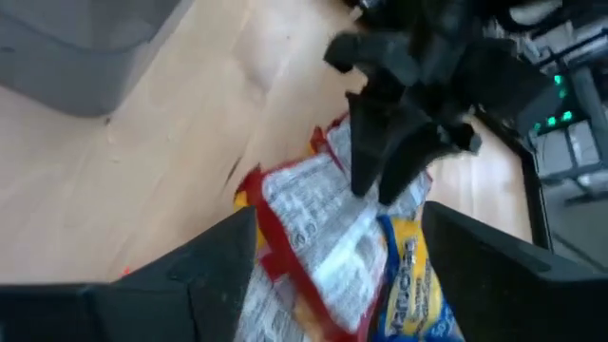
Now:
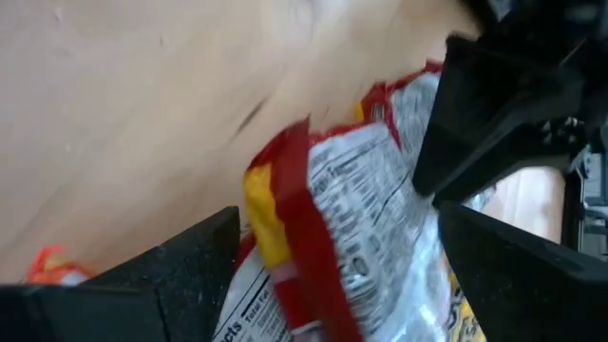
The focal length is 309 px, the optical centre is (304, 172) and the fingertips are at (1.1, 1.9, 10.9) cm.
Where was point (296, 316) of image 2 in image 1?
[275, 273]
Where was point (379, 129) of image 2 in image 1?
[321, 157]
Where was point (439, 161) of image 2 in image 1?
[365, 172]
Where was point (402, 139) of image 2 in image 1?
[341, 160]
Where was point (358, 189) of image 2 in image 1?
[300, 198]
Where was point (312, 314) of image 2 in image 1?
[283, 270]
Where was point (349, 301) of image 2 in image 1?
[297, 258]
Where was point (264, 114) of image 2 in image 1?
[242, 164]
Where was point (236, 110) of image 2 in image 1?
[223, 166]
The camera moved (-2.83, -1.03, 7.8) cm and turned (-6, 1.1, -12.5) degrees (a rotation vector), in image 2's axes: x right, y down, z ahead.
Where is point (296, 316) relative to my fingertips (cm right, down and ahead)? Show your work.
Same point in image 1: (275, 273)
Lens distortion: small
With the camera's turn undone = (275, 273) rotated by (6, -1.1, 12.5) degrees = (253, 230)
Parallax in y = 230 - 316 = -86 px
Pixels from centre = 230 - 172 = 58 px
Depth = (focal length · move down - pixels from centre · move ahead) / parallax = (309 · (-1.03) - 58 · 7.8) / (-86) = (-318.27 - 452.4) / (-86) = -770.67 / (-86) = 9.0 cm
Right of the camera = (x - centre x) · depth / focal length = (296 - 304) · 9.0 / 309 = -0.2 cm
Down from the camera = (y - centre y) · depth / focal length = (316 - 172) · 9.0 / 309 = 4.2 cm
Offset = (right, down, depth) - fingertips = (-0.2, 4.2, 9.0) - (1.1, 1.9, 10.9) = (-1.3, 2.3, -1.9) cm
Is that point where the fingertips would close? maybe
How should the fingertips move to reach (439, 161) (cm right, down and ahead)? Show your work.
Same point in image 1: (365, 172)
Lens distortion: small
With the camera's turn undone = (365, 172) rotated by (6, -1.1, 12.5) degrees = (361, 152)
Parallax in x = 361 - 439 = -78 px
Pixels from centre = 361 - 304 = 57 px
Depth = (focal length · move right - pixels from centre · move ahead) / parallax = (309 · (-2.83) - 57 · 7.8) / (-78) = (-874.47 - 444.6) / (-78) = -1319.07 / (-78) = 16.9 cm
Right of the camera = (x - centre x) · depth / focal length = (439 - 304) · 16.9 / 309 = 7.4 cm
Down from the camera = (y - centre y) · depth / focal length = (161 - 172) · 16.9 / 309 = -0.6 cm
Offset = (right, down, depth) - fingertips = (7.4, -0.6, 16.9) - (1.1, 1.9, 10.9) = (6.3, -2.5, 6.0) cm
Is that point where the fingertips would close? no
